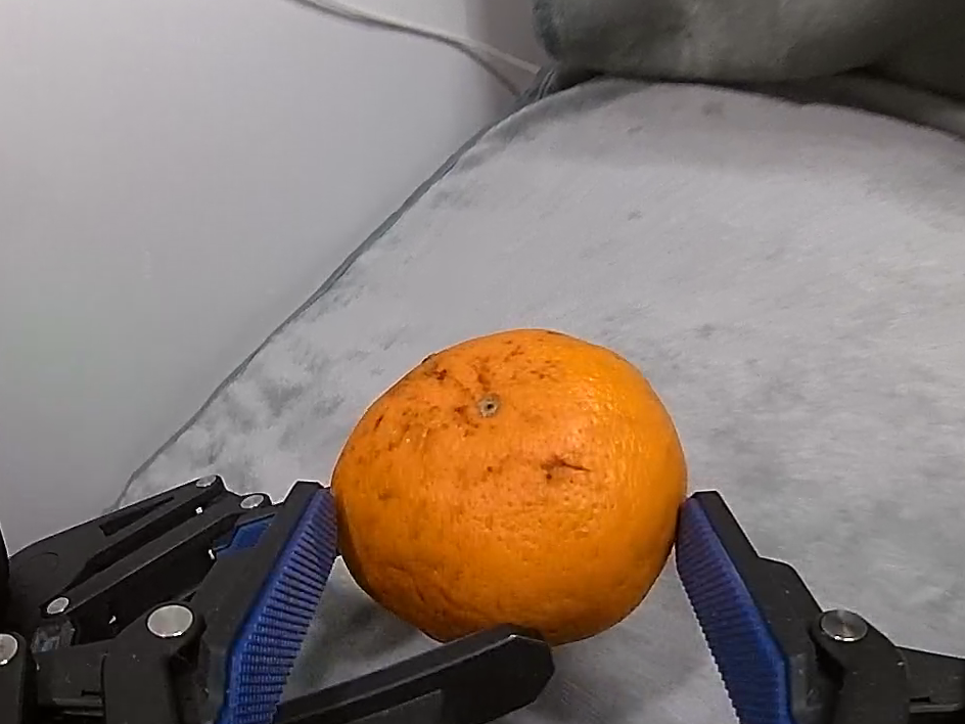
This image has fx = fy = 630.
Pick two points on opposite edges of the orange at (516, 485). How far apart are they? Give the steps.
Real size ≈ 6.9 cm
Opposite edges: (331, 479), (687, 492)
Apparent size = √((687 − 331)² + (492 − 479)²) = 356 px
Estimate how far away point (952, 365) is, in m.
0.165
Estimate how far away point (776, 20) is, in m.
0.254
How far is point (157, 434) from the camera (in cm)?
34.0
